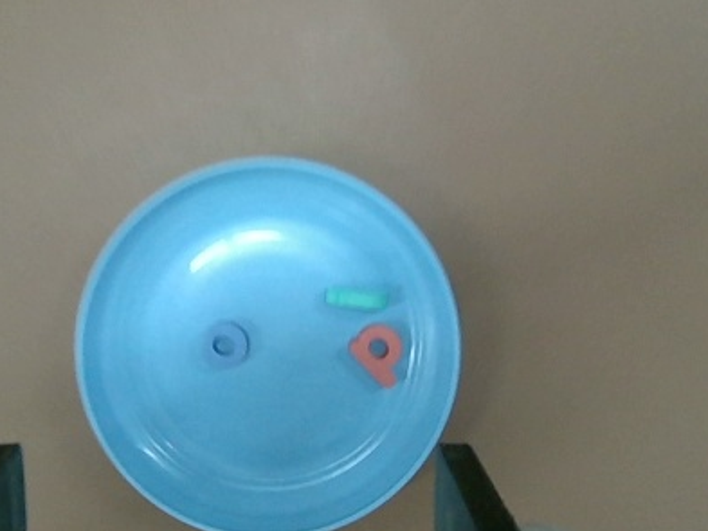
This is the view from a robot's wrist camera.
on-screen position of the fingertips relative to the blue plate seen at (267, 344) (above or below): Below.
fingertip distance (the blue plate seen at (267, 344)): 22 centimetres.
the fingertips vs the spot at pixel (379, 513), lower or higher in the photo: Higher.
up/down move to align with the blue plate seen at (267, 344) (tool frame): Down 4 centimetres.
